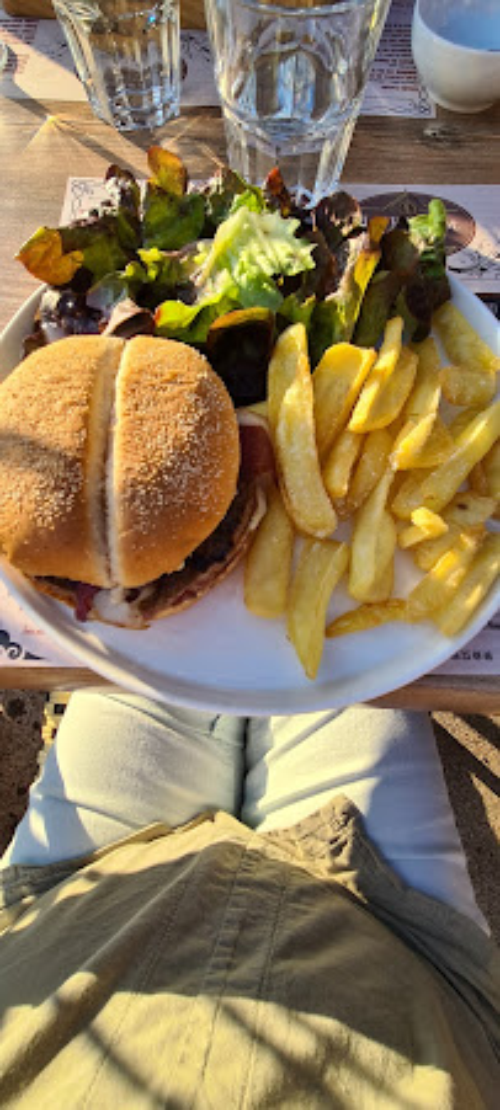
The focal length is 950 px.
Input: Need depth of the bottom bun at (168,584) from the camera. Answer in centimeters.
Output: 46.0
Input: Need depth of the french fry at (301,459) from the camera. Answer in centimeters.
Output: 45.6
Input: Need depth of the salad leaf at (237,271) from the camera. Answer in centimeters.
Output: 52.2
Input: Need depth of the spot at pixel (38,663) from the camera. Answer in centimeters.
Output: 47.1
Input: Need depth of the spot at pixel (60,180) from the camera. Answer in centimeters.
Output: 63.9
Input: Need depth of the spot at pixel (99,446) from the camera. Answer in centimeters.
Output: 43.6
